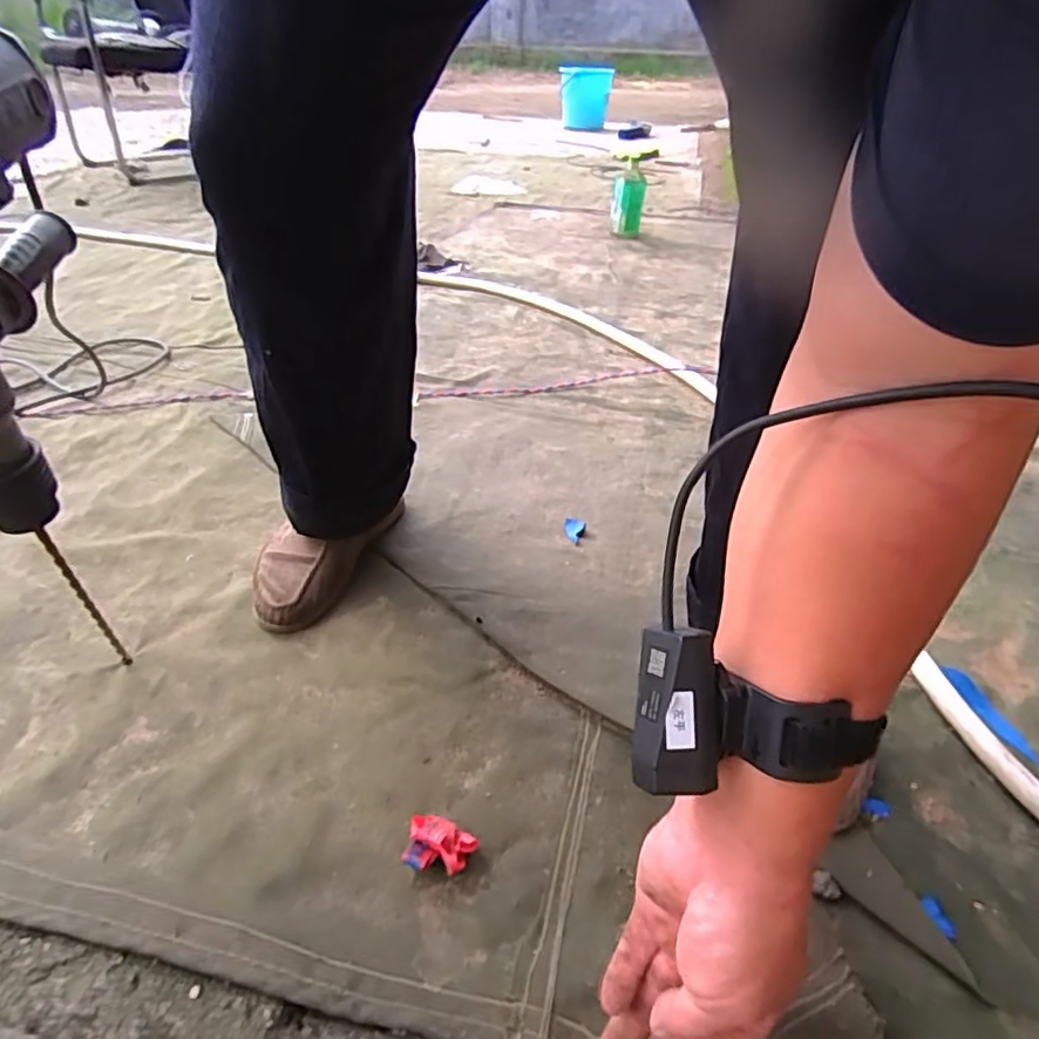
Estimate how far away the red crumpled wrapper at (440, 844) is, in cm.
46.5
